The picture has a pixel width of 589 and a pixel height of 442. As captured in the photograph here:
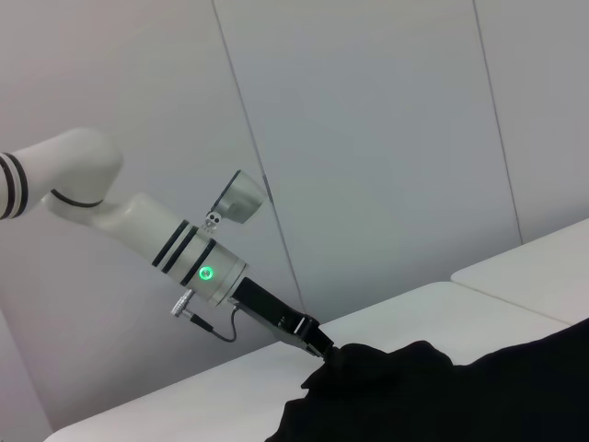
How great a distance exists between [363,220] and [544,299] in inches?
11.86

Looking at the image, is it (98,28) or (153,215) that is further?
(98,28)

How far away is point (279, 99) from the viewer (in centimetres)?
82.8

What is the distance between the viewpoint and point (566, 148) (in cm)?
92.7

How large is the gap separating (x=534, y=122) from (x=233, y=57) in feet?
1.607

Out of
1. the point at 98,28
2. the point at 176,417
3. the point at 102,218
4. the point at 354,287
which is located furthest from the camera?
the point at 354,287

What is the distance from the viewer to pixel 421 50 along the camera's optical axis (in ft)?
2.801

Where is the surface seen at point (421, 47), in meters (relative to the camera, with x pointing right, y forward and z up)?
(0.185, 0.853, 0.266)

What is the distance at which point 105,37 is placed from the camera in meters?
0.767

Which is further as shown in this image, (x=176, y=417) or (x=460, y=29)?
(x=460, y=29)

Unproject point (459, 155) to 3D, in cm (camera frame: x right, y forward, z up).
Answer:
(25.5, 89.5, 10.8)

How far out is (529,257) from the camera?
32.31 inches

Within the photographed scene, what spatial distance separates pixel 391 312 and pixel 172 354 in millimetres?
337

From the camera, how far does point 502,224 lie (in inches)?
36.76

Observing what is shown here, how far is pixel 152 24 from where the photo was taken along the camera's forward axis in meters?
0.778

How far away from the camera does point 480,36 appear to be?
864 millimetres

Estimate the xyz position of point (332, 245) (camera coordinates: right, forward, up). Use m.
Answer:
(0.052, 0.882, -0.036)

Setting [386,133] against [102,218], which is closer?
[102,218]

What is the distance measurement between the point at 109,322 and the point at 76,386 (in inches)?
4.15

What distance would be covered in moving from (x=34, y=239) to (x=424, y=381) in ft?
1.834

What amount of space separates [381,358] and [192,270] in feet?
0.693

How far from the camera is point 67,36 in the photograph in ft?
2.483

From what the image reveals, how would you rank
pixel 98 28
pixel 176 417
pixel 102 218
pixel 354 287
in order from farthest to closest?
pixel 354 287 > pixel 98 28 > pixel 176 417 > pixel 102 218
